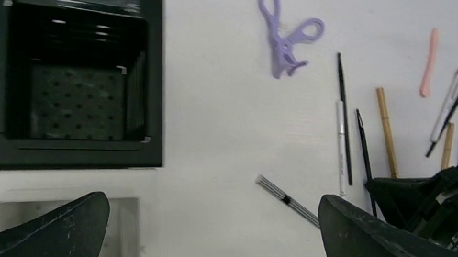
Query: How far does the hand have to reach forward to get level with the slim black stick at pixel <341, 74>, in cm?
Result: 27.1cm along the approach axis.
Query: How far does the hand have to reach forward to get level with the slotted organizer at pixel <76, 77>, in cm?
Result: 15.7cm along the approach axis.
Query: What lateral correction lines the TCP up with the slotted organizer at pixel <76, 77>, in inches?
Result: That's 4.7in to the left.
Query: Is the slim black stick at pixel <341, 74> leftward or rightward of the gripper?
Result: Right, judging by the image.
